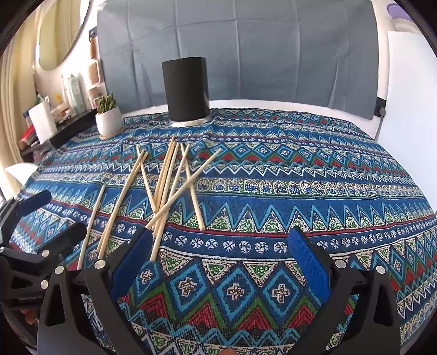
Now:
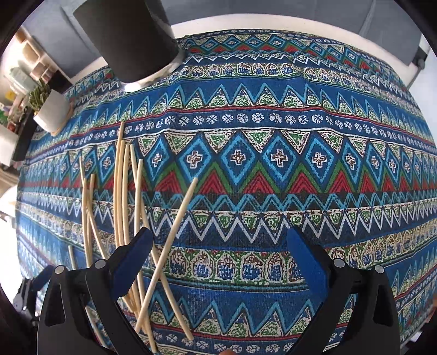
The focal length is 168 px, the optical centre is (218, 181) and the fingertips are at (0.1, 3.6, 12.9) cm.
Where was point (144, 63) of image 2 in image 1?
[191, 111]
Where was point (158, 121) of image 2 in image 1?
[198, 137]
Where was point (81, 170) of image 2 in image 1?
[138, 149]
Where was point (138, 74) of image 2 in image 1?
[184, 117]
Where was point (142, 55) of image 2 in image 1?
[191, 106]
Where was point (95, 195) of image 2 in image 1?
[146, 161]
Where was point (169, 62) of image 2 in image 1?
[203, 117]
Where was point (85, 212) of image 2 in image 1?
[136, 166]
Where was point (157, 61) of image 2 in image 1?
[197, 113]
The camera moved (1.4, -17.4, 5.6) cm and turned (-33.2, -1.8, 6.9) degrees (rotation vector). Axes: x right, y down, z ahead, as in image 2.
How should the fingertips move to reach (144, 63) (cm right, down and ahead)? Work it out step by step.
Match in image 1: (191, 111)
Lens distortion: too large to triangulate
Depth by eye ~ 16.3 cm
Right of the camera ~ -9.6 cm
Down from the camera ~ -15.4 cm
Offset = (right, down, depth) - fingertips = (-9.6, -15.4, 16.3) - (0.1, 3.6, 12.9) = (-9.7, -19.0, 3.4) cm
Is that point where the fingertips would close? no
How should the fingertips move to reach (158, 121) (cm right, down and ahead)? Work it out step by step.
Match in image 1: (198, 137)
Lens distortion: small
With the camera's turn undone = (198, 137) rotated by (33.2, 1.8, -6.9) degrees = (181, 1)
Disparity in y = 1 - 121 = -120 px
Pixels from centre = 1 - 181 = -180 px
Depth = (focal length * move down - pixels from centre * move ahead) / disparity = (168 * (-17.4) - (-180) * 5.6) / (-120) = (-2923.2 - (-1008)) / (-120) = -1915.2 / (-120) = 16.0 cm
Right of the camera ~ -6.3 cm
Down from the camera ~ -6.3 cm
Offset = (right, down, depth) - fingertips = (-6.3, -6.3, 16.0) - (0.1, 3.6, 12.9) = (-6.4, -9.9, 3.1) cm
Is that point where the fingertips would close? no
